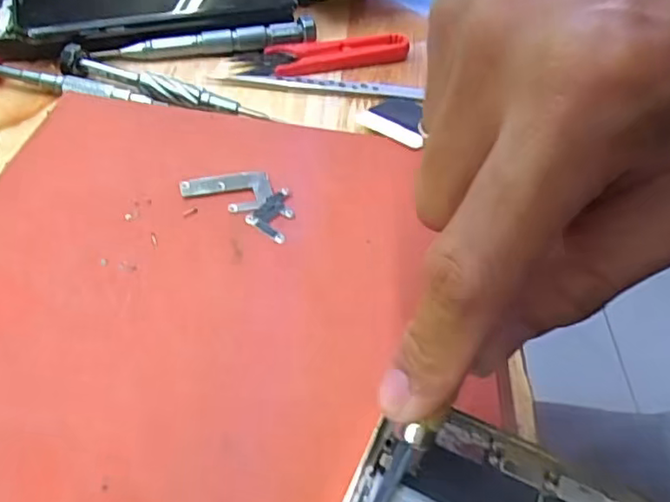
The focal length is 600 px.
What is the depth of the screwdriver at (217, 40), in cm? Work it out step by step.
Edges: (93, 57), (315, 24)
True size across the line of sight: about 12.5 cm
Size in the image = sqrt((315 - 93)^2 + (57 - 24)^2) = 224 px
Distance from the camera = focal length * true size / size in the image = 600 * 12.5 / 224 = 33.5 cm
